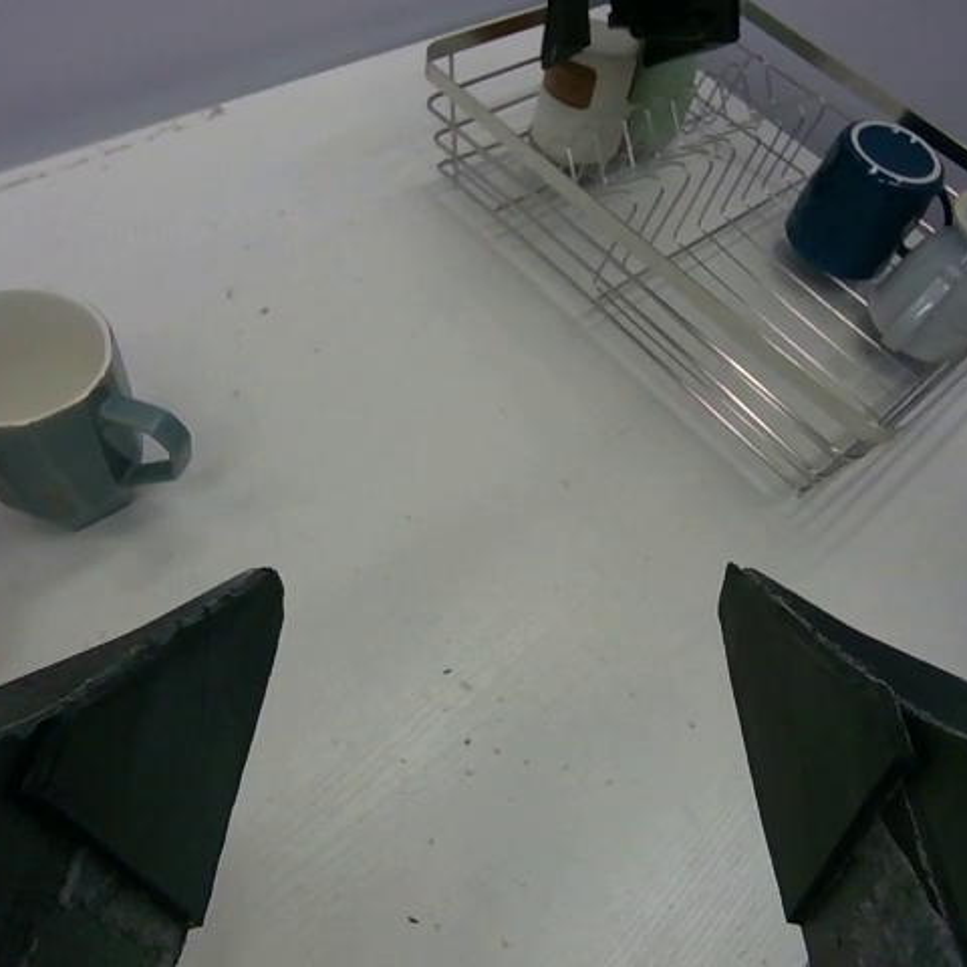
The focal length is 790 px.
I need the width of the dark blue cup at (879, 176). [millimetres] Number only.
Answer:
82
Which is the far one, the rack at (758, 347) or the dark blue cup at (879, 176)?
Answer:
dark blue cup
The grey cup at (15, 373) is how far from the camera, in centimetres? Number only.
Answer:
34.3
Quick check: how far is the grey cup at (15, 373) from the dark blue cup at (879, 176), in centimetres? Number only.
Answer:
54.1
